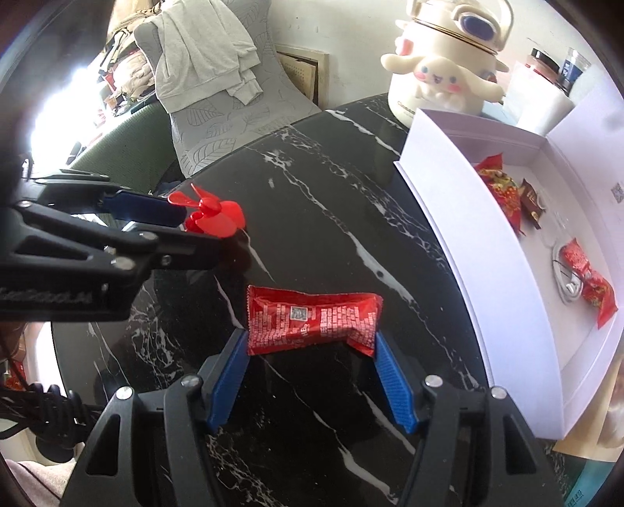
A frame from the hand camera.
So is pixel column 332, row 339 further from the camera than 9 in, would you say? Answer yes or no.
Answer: No
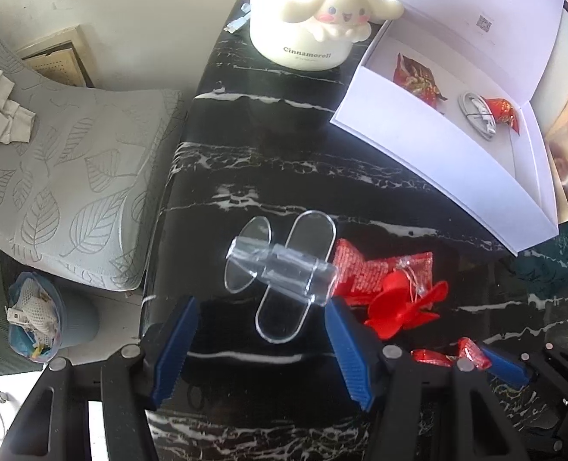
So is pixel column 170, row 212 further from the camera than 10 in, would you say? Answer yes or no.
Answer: No
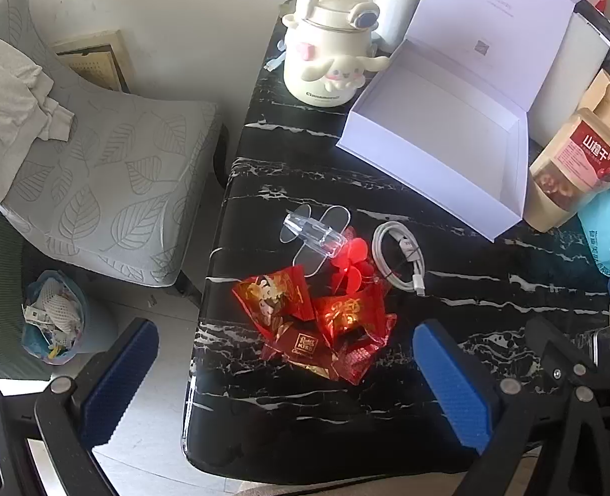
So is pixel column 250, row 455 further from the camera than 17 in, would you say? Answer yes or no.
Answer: No
